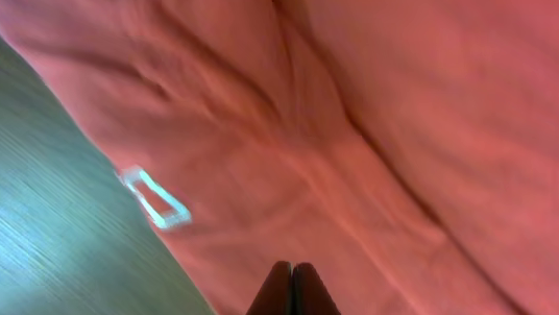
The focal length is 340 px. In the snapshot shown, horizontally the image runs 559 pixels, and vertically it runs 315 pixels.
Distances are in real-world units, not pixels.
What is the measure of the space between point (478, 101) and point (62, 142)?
0.818ft

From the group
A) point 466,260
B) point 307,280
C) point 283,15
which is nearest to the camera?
point 307,280

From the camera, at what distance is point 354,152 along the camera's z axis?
0.183 metres

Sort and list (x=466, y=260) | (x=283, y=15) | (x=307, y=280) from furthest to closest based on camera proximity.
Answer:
(x=283, y=15) > (x=466, y=260) > (x=307, y=280)

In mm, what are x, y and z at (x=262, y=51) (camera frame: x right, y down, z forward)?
(-10, -61, 196)

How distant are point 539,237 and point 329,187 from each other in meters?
0.108

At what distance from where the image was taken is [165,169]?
0.655ft

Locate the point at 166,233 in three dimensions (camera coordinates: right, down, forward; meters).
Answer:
(-0.066, 0.044, 0.200)

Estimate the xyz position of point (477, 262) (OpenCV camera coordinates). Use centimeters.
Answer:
(10.1, 5.4, 16.9)

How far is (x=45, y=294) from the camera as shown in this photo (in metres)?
0.214

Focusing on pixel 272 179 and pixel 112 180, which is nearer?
pixel 272 179

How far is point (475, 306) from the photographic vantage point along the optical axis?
0.167m

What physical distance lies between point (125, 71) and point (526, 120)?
0.742 ft

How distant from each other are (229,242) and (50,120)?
14.5 centimetres

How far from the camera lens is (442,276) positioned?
0.172 m

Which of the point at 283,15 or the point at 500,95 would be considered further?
the point at 283,15

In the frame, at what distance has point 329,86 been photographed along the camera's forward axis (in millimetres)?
190

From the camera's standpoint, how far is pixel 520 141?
168 mm

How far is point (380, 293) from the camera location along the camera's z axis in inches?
6.97

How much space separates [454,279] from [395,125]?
85 mm

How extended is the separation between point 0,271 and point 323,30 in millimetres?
252

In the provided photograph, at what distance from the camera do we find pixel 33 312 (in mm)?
214
